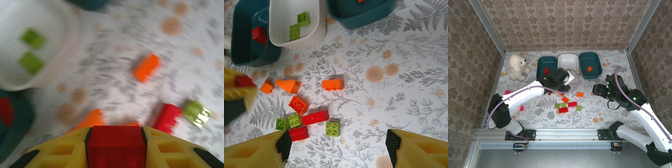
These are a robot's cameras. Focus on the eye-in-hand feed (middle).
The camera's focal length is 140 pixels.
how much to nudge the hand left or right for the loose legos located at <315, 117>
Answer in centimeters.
It comes to 5 cm to the left.
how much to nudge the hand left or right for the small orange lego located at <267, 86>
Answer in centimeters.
It comes to 21 cm to the left.
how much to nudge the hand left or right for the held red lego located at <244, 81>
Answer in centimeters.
It comes to 16 cm to the left.
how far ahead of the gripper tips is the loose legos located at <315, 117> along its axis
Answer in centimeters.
It's 20 cm.
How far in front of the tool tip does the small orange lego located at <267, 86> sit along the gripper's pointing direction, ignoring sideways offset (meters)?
0.31 m from the fingertips.
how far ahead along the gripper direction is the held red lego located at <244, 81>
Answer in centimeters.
About 14 cm.
